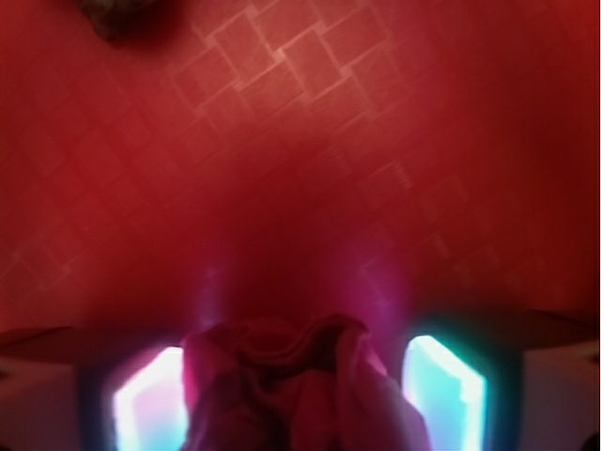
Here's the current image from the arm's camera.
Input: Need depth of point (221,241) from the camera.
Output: approximately 6.2 cm
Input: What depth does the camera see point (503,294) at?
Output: approximately 6.4 cm
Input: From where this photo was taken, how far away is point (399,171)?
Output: approximately 5.8 cm
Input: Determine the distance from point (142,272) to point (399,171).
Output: approximately 5.5 cm
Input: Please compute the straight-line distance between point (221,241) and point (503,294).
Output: approximately 6.1 cm
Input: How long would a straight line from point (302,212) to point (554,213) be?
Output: approximately 5.2 cm
